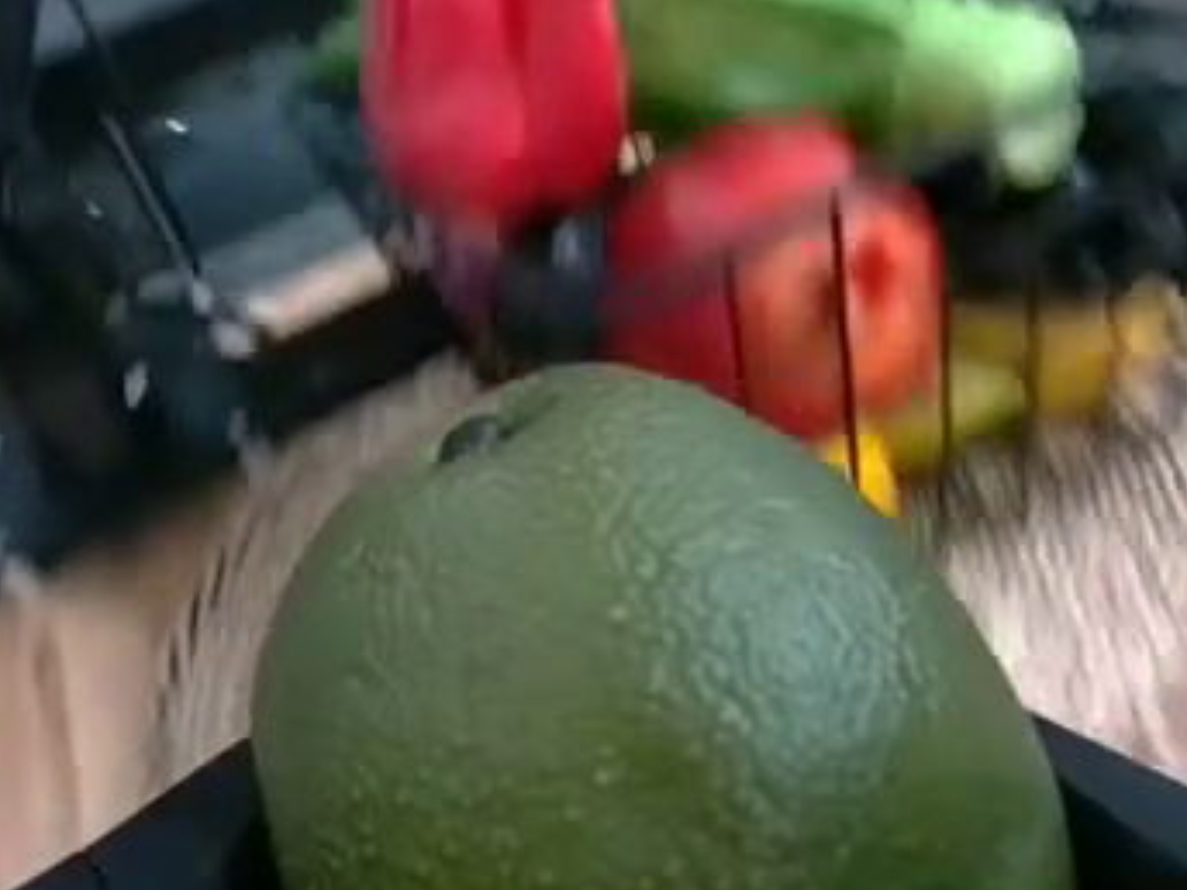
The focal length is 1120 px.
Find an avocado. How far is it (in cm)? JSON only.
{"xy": [664, 805], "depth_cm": 6.8}
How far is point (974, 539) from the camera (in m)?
0.305
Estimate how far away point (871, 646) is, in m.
0.074
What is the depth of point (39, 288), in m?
0.422
